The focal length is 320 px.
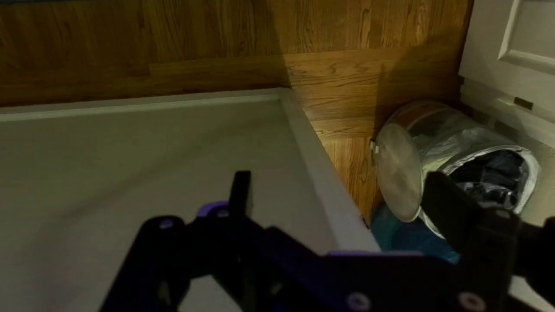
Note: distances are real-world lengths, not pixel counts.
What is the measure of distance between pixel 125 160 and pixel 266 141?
0.402 metres

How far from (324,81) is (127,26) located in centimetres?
86.4

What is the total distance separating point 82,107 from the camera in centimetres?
127.4

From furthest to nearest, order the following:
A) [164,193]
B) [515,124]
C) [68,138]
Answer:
[515,124]
[68,138]
[164,193]

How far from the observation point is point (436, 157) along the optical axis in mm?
1208

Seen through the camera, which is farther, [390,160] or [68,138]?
[390,160]

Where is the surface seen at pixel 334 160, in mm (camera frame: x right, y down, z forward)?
(293, 19, 1670)

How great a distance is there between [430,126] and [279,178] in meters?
0.858

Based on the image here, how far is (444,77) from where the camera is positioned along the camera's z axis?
1.539 m

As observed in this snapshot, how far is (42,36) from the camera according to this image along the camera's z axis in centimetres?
126.6

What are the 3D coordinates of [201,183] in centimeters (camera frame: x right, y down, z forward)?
(-18.5, 6.3, 76.0)

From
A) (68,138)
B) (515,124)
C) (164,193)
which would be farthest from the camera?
(515,124)

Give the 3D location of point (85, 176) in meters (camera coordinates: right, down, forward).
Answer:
(-0.497, 0.048, 0.817)

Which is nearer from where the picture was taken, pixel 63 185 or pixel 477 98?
pixel 63 185

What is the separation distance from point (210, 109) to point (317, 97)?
52.9 centimetres

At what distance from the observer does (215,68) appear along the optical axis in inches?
54.72

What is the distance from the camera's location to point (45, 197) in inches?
28.80

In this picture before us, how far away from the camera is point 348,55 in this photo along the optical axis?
143.8 cm

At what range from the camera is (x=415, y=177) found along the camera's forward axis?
1258 millimetres

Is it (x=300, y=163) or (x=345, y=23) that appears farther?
(x=345, y=23)

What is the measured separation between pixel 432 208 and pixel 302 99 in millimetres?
1383

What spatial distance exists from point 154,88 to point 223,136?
0.585 metres

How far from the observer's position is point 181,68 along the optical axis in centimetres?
137.2
